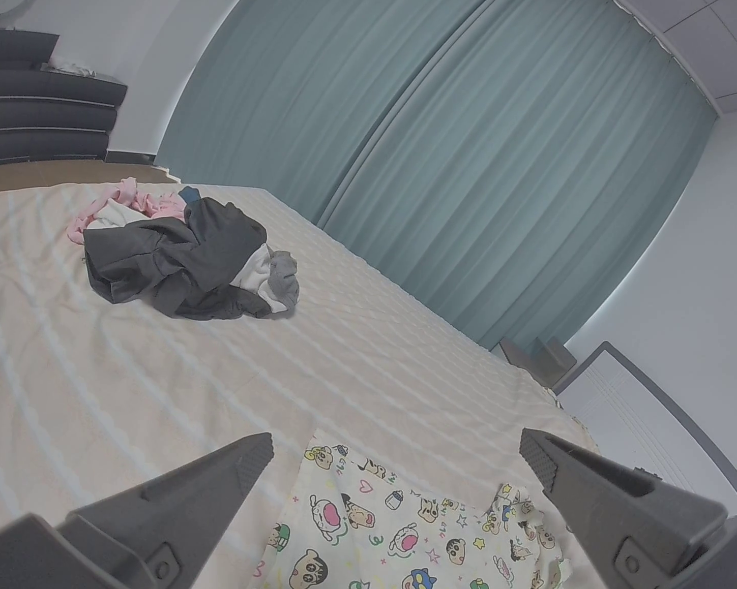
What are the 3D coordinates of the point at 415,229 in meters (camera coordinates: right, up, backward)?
(0.264, 0.375, -1.472)

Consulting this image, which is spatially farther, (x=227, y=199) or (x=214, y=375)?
(x=227, y=199)

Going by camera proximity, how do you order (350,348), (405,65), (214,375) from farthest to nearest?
(405,65) → (350,348) → (214,375)

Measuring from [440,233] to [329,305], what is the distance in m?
0.956

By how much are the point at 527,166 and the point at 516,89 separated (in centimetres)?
45.9

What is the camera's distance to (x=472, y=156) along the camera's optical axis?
127.8 cm

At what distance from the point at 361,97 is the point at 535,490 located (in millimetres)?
1892

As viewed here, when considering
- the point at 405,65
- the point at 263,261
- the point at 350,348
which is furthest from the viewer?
the point at 405,65

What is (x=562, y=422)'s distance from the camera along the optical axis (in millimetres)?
740

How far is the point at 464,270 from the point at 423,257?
0.250 meters

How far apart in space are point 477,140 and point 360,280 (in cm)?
102.7

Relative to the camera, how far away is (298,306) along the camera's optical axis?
650 millimetres

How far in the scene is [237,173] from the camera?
163.6 centimetres

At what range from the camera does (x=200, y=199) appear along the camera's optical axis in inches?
17.50

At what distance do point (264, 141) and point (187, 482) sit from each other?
6.274 ft

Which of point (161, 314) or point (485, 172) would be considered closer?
point (161, 314)

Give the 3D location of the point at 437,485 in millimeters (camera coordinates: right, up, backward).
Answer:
(120, -349, -399)

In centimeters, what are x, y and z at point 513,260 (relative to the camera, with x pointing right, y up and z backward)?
(83.7, 20.6, -138.4)

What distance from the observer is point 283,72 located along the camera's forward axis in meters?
1.362

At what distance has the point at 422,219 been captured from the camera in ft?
4.740

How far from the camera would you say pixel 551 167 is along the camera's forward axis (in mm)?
1180

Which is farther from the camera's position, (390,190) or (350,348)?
(390,190)

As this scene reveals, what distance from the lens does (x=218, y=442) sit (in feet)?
0.929
